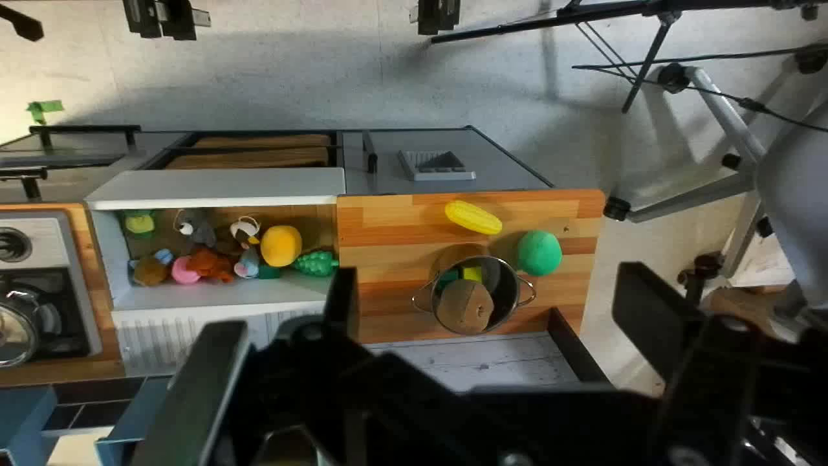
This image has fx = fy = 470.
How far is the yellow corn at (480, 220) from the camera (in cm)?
66.9
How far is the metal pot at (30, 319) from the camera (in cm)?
65.1
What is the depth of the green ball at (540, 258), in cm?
67.4
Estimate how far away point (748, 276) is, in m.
1.426
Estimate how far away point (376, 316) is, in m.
0.750
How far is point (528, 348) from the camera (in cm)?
77.2
